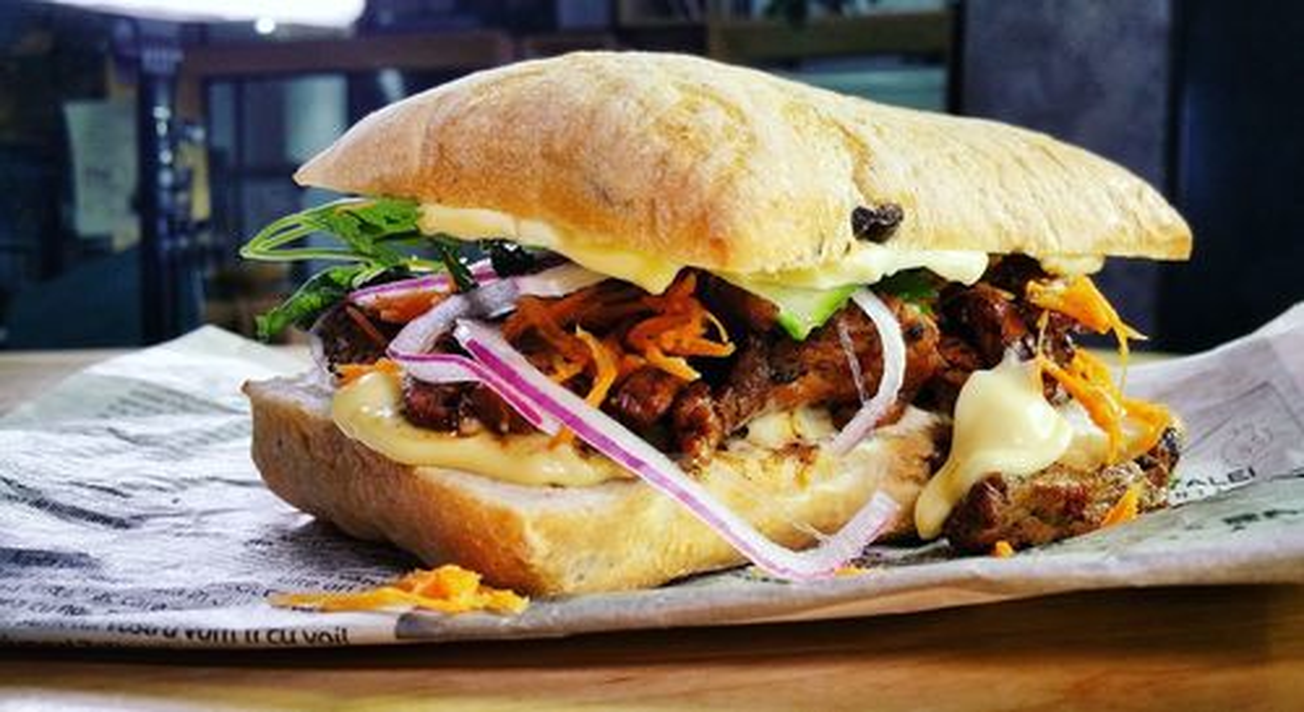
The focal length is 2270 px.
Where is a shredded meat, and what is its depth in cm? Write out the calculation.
Position in the image: (809, 382)
Edge pixels: (324, 335), (1177, 444)
Size in the image = √((1177 - 324)² + (444 - 335)²) = 860 px
Physical size ≈ 16.5 cm
Distance from the camera = focal length · physical size / size in the image = 2270 · 16.5 / 860 = 43.6 cm
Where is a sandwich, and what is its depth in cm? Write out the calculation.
Position in the image: (705, 327)
Edge pixels: (259, 327), (1135, 335)
Size in the image = √((1135 - 259)² + (335 - 327)²) = 876 px
Physical size ≈ 16.5 cm
Distance from the camera = focal length · physical size / size in the image = 2270 · 16.5 / 876 = 42.8 cm
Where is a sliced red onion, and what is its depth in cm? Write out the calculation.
Position in the image: (668, 473)
Edge pixels: (455, 332), (846, 562)
Size in the image = √((846 - 455)² + (562 - 332)²) = 454 px
Physical size ≈ 8.1 cm
Distance from the camera = focal length · physical size / size in the image = 2270 · 8.1 / 454 = 40.5 cm
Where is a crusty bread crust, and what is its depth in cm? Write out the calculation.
Position in the image: (734, 163)
Edge pixels: (319, 155), (1180, 217)
Size in the image = √((1180 - 319)² + (217 - 155)²) = 863 px
Physical size ≈ 16.0 cm
Distance from the camera = focal length · physical size / size in the image = 2270 · 16.0 / 863 = 42.1 cm
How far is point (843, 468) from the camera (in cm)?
44.1
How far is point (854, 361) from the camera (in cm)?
43.3
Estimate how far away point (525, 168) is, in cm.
40.9
